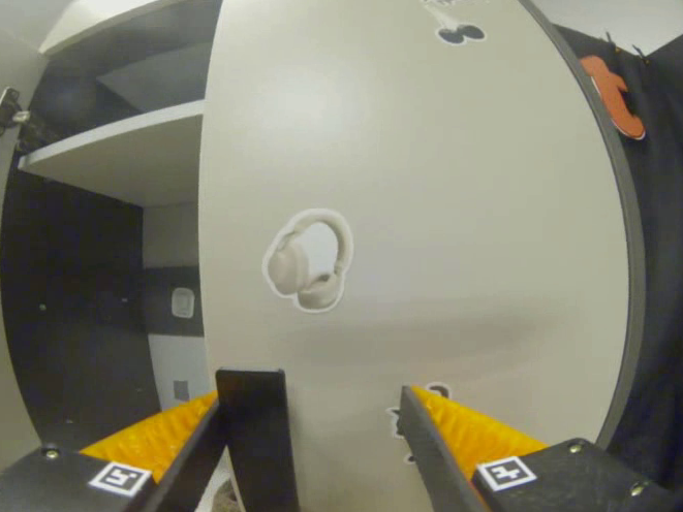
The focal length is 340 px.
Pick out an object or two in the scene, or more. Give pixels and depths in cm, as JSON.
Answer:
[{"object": "white shelf", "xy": [115, 156], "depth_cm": 23.8}]

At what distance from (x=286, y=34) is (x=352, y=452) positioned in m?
0.268

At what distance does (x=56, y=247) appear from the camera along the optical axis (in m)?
0.265

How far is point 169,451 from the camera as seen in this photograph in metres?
0.080

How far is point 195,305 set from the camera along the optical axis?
47.9cm

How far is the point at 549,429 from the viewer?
13.6 cm

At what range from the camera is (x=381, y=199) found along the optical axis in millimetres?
147

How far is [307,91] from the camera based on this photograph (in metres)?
0.153

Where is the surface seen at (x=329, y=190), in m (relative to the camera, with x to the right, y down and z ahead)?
(-0.005, -0.034, 0.148)

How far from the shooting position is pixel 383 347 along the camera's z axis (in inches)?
5.61

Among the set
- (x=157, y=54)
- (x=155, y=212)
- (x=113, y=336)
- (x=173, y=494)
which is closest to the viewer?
(x=173, y=494)

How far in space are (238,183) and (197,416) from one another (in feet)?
0.392

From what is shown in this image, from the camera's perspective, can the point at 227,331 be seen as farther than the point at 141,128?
No

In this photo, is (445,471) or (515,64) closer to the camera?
(445,471)

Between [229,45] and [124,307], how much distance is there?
0.424 m

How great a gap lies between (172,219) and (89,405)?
0.344m

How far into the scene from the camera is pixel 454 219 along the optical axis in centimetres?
14.5

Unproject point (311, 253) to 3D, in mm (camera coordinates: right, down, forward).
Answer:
(-13, -1, 146)
